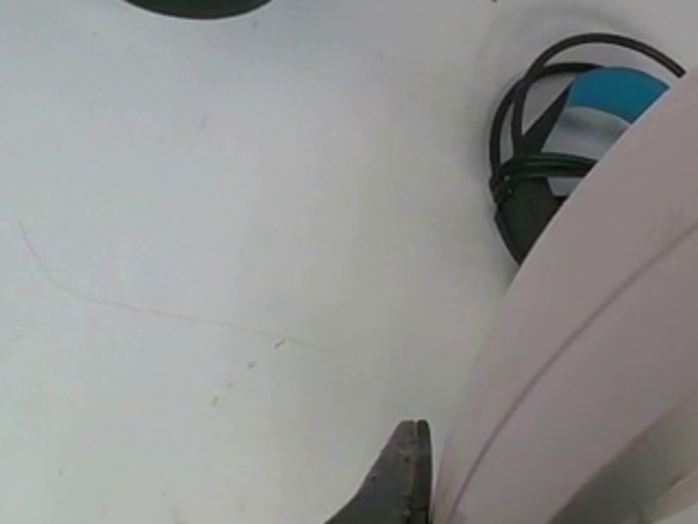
Operator: Could you check which is nearer to the camera, the surface at (x=688, y=48) or the surface at (x=294, y=398)? Tell me briefly.
Robot: The surface at (x=294, y=398), I think.
Operator: Tell me the distance from the viewpoint to the surface at (x=129, y=185). Tell me briefly.
Robot: Approximately 50.9 cm.
Operator: What depth does the camera see the surface at (x=672, y=312) at? Tell me briefly.
Robot: Looks like 7.2 cm.
Operator: How far is the surface at (x=451, y=129) from where the picture was taken? Answer in a sentence.
Robot: The camera is 57.8 cm from the surface at (x=451, y=129).
Operator: I want to know how far the surface at (x=616, y=96) is from the camera. Tell me briefly.
Robot: 58.7 cm.
Operator: What's the spatial distance between the surface at (x=688, y=48) and the surface at (x=451, y=129)? Answer in a sentence.
Robot: I'd say 21.1 cm.
